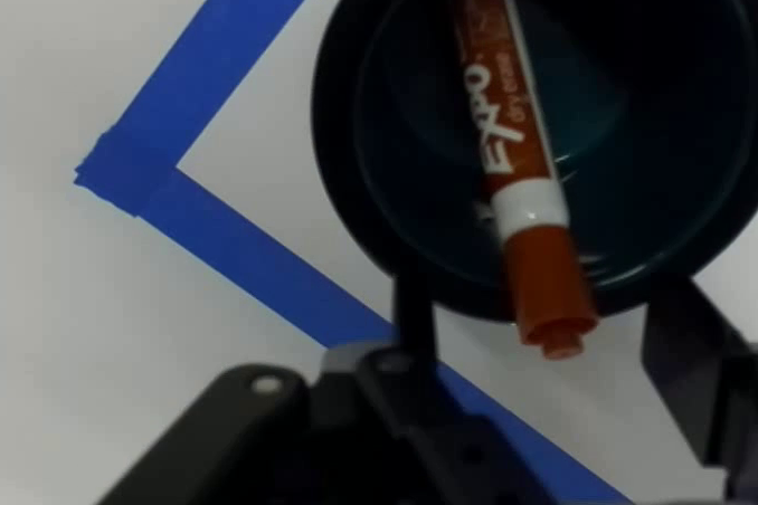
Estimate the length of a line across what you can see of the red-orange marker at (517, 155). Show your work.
True span ≈ 1.6 cm
Opposite edges: (482, 164), (548, 148)
Span in the image = √((548 − 482)² + (164 − 148)²) = 68 px
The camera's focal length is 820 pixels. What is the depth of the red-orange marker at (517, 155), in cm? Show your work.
Distance = focal length × true span ÷ span in the image = 820 × 1.6 ÷ 68 = 19.3 cm
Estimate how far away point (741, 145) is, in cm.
17.9
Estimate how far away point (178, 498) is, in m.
0.094
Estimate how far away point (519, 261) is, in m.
0.181
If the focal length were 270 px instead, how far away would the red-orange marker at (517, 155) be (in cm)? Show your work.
Distance = focal length × true span ÷ span in the image = 270 × 1.6 ÷ 68 = 6.4 cm
